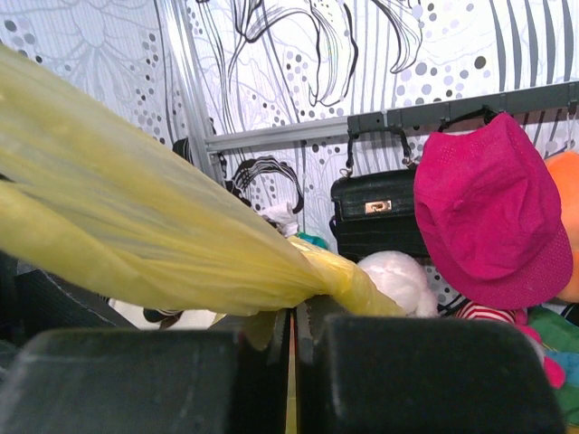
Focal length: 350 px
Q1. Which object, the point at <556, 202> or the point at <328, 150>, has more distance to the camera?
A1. point at <328, 150>

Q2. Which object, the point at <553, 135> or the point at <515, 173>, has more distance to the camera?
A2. point at <553, 135>

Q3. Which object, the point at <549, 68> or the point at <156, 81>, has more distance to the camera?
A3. point at <156, 81>

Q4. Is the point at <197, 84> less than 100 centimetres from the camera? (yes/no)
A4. yes

